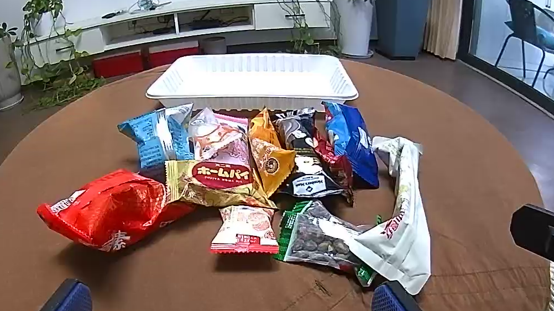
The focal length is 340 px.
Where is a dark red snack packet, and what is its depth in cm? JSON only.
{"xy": [117, 209], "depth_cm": 22.0}
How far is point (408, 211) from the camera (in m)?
0.187
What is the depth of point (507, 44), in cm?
189.1
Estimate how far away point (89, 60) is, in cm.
200.9
